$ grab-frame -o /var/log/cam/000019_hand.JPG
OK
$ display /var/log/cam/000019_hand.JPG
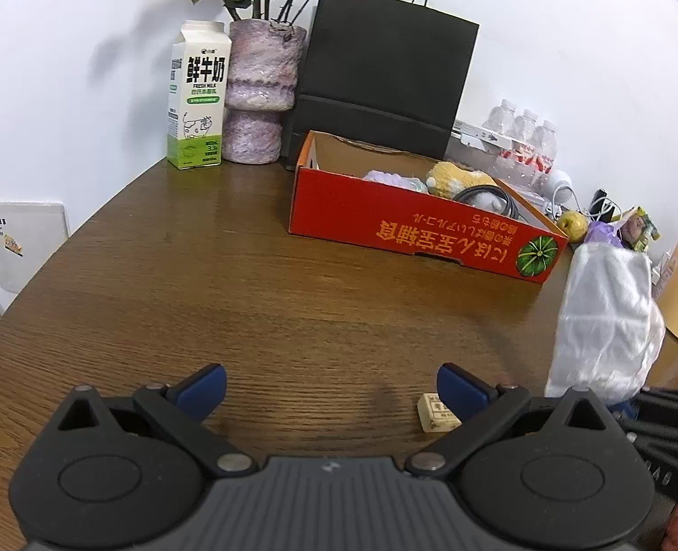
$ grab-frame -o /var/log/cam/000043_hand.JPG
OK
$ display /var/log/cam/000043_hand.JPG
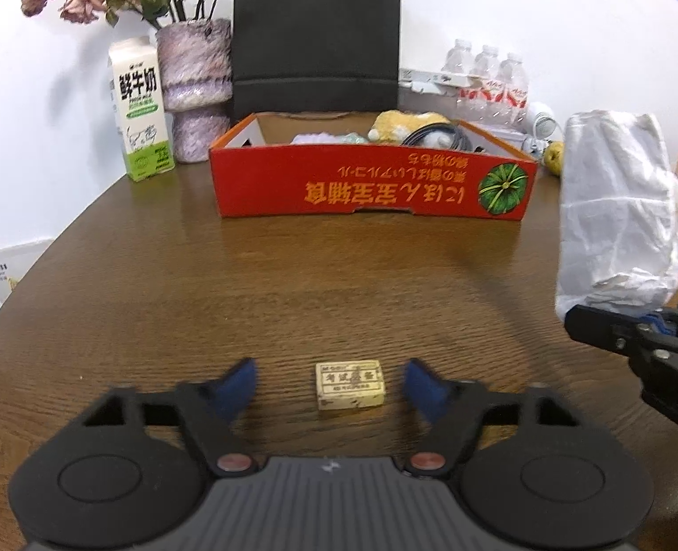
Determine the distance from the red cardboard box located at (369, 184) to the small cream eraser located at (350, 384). About 7.8 inches
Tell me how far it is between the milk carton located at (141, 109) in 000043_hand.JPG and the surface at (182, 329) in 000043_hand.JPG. About 15.3 inches
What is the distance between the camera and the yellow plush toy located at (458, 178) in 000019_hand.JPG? About 15.6 inches
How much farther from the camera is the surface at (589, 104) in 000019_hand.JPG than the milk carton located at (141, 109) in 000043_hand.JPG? 6.7 inches
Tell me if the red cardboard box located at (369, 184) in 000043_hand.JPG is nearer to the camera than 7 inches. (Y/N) N
